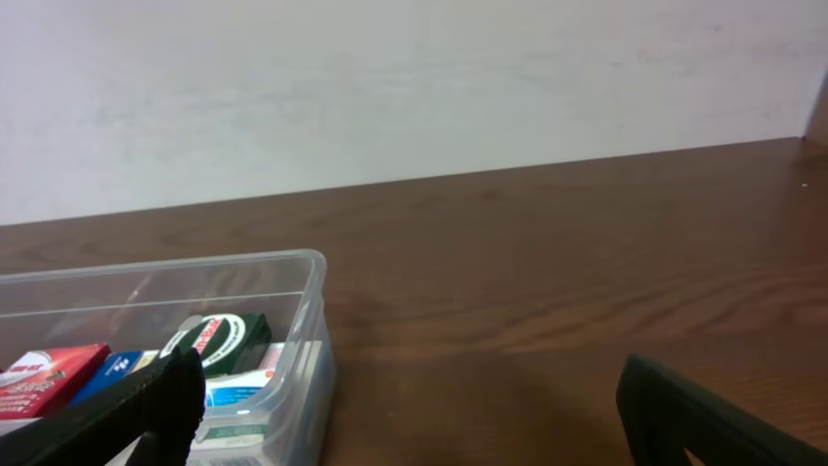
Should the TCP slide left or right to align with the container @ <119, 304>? left
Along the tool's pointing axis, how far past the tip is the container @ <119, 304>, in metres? approx. 0.19 metres
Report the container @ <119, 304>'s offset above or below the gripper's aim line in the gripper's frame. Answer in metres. down: 0.11 metres
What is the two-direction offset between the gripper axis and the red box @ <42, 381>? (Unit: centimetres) left: 26 centimetres / down: 14 centimetres
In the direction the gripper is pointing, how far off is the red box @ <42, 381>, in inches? approx. 6 inches
